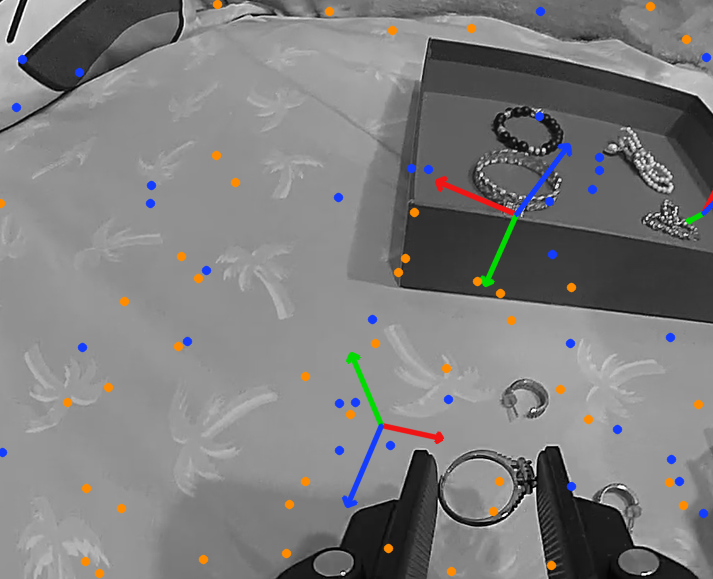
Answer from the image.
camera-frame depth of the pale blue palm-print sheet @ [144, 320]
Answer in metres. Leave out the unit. 0.229
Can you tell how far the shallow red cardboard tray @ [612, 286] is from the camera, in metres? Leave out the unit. 0.230
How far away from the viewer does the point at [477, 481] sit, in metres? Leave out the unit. 0.176
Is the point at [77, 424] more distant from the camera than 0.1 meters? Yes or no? yes
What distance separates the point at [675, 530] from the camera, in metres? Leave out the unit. 0.156
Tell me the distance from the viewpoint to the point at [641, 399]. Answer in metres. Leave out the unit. 0.203
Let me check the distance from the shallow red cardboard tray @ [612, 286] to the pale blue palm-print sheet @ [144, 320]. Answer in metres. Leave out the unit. 0.222
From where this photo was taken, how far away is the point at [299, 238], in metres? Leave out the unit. 0.274
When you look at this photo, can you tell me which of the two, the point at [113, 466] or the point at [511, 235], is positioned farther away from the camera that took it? point at [511, 235]
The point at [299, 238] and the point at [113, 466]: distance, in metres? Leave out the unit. 0.148
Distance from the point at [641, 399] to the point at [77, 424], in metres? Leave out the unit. 0.242
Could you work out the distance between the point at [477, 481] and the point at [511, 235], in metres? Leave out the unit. 0.105
